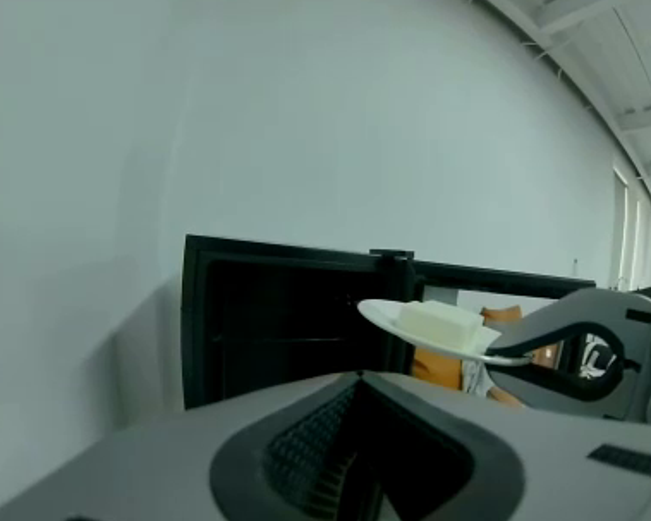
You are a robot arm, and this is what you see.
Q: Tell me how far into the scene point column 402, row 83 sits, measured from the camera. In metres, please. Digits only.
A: 0.944
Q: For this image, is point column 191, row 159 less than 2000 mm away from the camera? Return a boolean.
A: True
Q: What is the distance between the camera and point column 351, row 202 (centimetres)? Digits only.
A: 94.2
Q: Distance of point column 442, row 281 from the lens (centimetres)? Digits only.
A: 41.1
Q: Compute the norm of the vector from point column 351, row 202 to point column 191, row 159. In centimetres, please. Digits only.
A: 56.5
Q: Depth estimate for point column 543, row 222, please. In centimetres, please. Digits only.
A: 132.9
